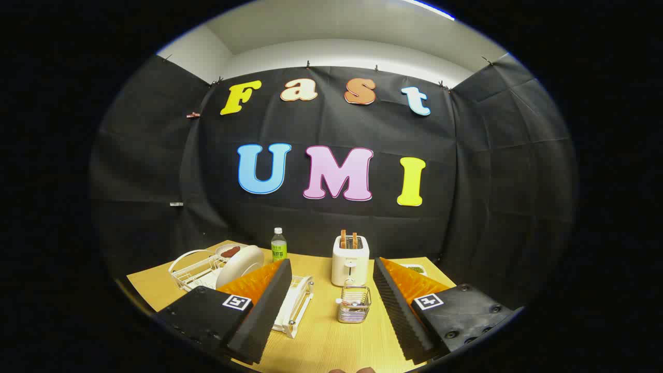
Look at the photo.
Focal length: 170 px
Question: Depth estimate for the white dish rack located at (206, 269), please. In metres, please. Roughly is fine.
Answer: 0.44

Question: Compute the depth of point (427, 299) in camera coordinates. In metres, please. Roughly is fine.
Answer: 0.06

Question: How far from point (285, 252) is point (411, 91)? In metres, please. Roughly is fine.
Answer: 1.30

